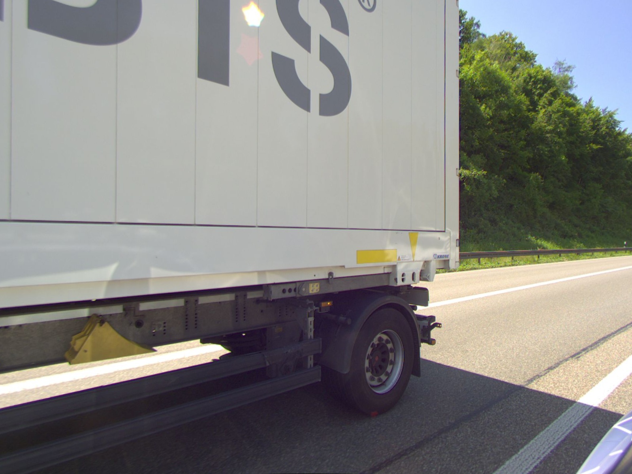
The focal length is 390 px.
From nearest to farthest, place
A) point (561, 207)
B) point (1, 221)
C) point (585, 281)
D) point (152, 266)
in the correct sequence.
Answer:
point (1, 221)
point (152, 266)
point (585, 281)
point (561, 207)

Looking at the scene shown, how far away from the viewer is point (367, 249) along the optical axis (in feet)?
10.2

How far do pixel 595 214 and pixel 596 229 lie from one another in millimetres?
4497

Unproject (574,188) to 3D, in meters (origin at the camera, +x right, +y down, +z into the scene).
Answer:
(38.22, -6.96, 58.57)

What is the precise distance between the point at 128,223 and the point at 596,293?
12125mm

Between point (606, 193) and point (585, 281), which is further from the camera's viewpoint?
point (606, 193)

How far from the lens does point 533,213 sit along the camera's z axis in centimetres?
4180

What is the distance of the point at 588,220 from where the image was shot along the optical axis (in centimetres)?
5502

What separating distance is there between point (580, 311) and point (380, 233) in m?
6.87

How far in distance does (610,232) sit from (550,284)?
52.1m

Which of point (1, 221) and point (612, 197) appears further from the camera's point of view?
point (612, 197)

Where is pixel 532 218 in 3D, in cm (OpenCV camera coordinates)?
(2317, -195, 4233)

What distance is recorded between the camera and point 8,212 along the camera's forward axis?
1604 mm

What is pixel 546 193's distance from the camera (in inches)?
1858

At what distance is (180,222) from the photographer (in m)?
2.12

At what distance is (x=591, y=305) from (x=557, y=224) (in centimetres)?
4043

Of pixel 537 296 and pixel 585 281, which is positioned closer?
pixel 537 296

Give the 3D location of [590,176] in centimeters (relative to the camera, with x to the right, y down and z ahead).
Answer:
(4500, -950, 6477)

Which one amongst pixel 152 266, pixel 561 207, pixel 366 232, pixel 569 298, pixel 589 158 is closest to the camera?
pixel 152 266

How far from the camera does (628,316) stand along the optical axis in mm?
7466

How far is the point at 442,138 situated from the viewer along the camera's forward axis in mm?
3811

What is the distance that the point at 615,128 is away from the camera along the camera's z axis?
6613 centimetres

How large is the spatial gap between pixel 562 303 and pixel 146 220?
9.49 metres
